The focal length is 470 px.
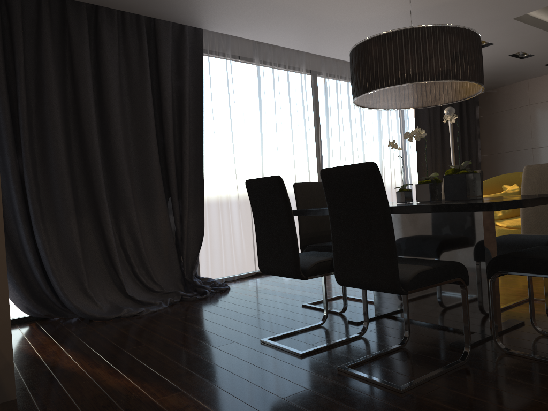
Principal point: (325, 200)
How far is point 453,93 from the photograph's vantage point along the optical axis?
2.93 metres

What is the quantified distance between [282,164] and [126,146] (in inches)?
75.6

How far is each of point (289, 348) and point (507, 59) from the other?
5.22 m

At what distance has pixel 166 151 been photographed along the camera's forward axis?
444 cm

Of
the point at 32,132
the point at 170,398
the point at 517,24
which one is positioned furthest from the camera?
the point at 517,24

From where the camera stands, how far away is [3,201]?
11.8 ft

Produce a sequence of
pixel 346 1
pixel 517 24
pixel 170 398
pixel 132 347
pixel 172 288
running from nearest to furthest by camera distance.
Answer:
pixel 170 398, pixel 132 347, pixel 346 1, pixel 172 288, pixel 517 24

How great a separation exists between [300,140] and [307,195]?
229 centimetres

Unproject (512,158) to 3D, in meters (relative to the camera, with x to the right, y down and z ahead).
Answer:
(3.12, -0.70, 7.84)

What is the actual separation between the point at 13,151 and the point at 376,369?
3128mm

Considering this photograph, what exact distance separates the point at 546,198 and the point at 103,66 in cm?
362

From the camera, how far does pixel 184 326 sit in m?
3.28

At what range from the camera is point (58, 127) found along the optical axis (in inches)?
146

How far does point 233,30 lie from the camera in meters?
4.54

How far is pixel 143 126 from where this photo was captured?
14.0ft

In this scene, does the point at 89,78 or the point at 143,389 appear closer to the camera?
the point at 143,389

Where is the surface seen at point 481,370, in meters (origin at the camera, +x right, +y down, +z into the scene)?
(0.70, 0.77, 2.13)

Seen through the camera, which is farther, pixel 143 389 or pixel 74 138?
pixel 74 138

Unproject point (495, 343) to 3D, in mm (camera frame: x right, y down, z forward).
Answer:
(851, 716, 2365)

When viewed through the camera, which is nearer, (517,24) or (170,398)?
(170,398)

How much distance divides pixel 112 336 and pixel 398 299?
1.92 meters

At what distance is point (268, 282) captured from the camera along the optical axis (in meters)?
4.87

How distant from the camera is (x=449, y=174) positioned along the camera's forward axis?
8.80 ft
